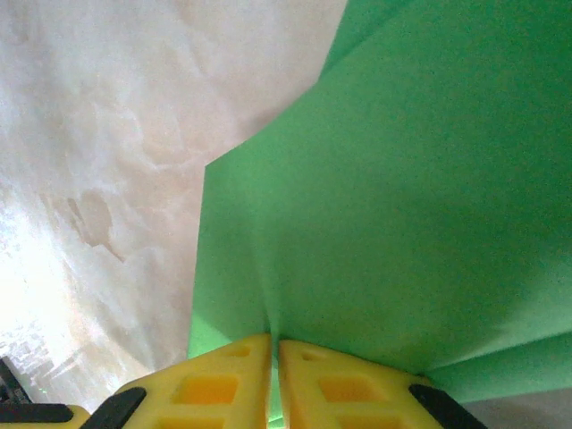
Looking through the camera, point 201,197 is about 96 millimeters away.
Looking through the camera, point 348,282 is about 74 millimeters away.
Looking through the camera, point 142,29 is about 92 millimeters away.
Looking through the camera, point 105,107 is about 115 millimeters away.
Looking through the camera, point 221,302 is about 102 millimeters away.
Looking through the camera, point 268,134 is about 74 millimeters away.
